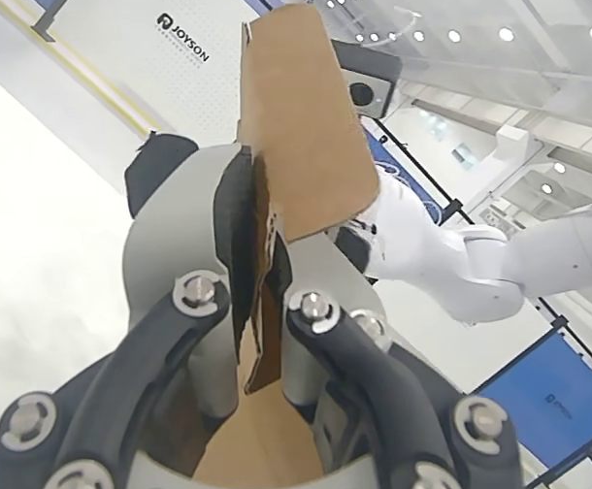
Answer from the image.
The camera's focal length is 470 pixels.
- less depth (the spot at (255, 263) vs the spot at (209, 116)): The spot at (255, 263).
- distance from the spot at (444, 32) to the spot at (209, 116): 18 feet.
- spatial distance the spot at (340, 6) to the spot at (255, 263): 25 feet.
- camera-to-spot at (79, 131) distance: 7 feet.
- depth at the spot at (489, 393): 13 feet.
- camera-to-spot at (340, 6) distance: 22 feet.
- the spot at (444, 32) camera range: 23 feet.
